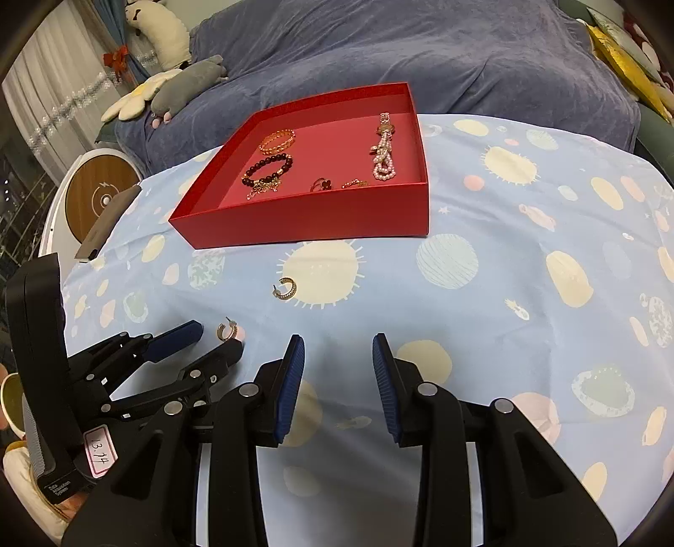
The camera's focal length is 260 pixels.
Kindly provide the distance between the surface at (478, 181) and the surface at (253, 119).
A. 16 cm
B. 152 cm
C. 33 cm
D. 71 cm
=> C.
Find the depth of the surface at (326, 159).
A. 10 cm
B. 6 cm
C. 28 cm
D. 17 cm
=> C.
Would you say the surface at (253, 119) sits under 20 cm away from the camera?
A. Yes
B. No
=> B.
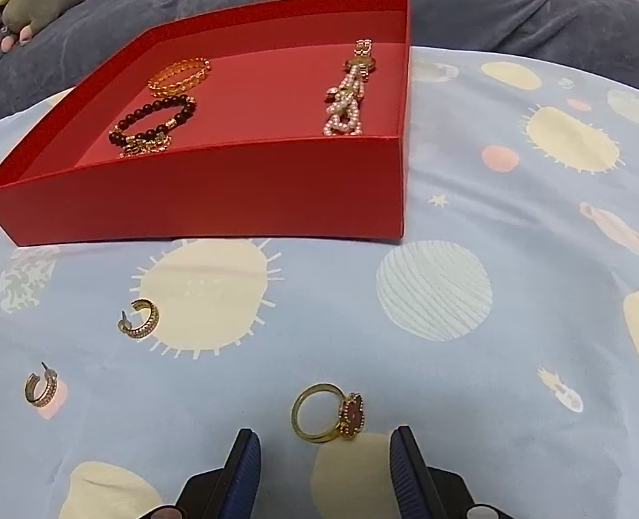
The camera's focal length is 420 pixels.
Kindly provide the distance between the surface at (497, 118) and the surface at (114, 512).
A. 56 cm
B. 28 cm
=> B.
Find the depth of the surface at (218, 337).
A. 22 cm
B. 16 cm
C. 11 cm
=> B.
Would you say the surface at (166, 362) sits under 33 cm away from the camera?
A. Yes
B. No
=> A.
